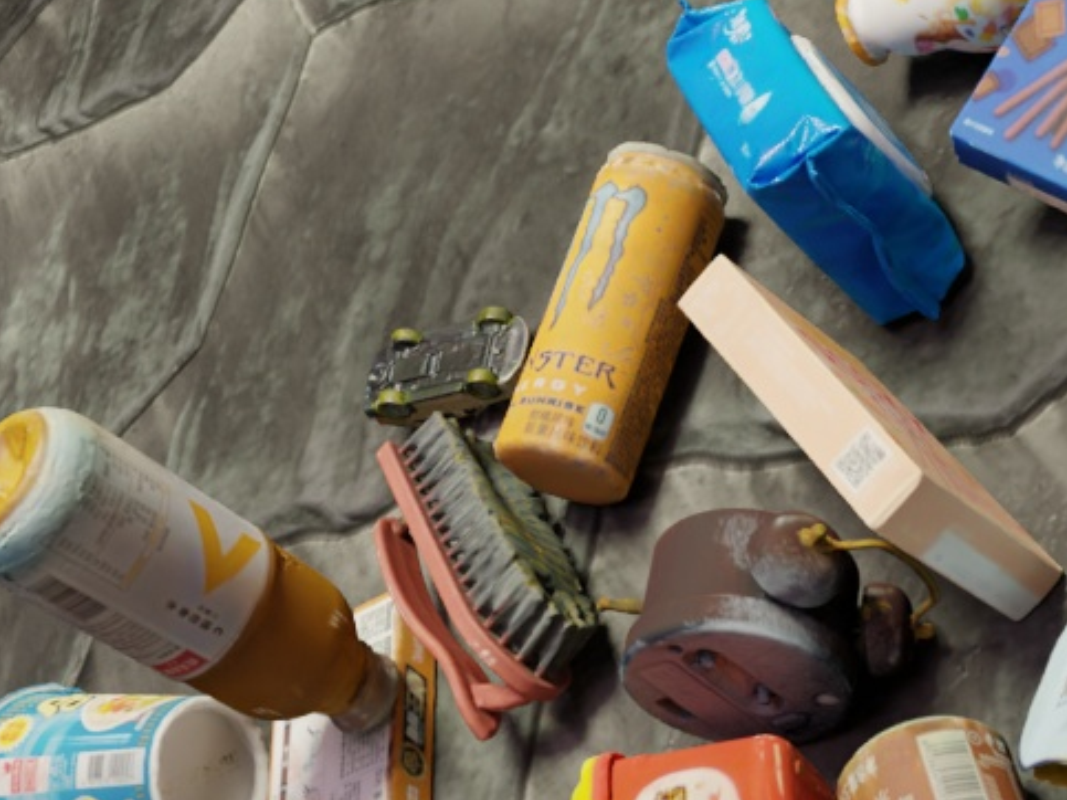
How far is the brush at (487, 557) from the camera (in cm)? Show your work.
Edges: (394, 429), (555, 698)
Physical size across the line of sight ≈ 12.9 cm
Apparent size = sqrt((555 - 394)^2 + (698 - 429)^2) = 313 px
Focal length ≈ 2030 px
Depth = focal length * physical size / apparent size = 2030 * 12.9 / 313 = 83.7 cm
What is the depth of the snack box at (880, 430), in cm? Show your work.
Edges: (697, 278), (1030, 611)
Physical size across the line of sight ≈ 16.6 cm
Apparent size = sqrt((1030 - 697)^2 + (611 - 278)^2) = 471 px
Depth = focal length * physical size / apparent size = 2030 * 16.6 / 471 = 71.5 cm
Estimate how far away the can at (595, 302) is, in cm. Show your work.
Edges: (677, 152), (551, 496)
Physical size across the line of sight ≈ 15.3 cm
Apparent size = sqrt((677 - 551)^2 + (496 - 152)^2) = 366 px
Depth = focal length * physical size / apparent size = 2030 * 15.3 / 366 = 84.9 cm
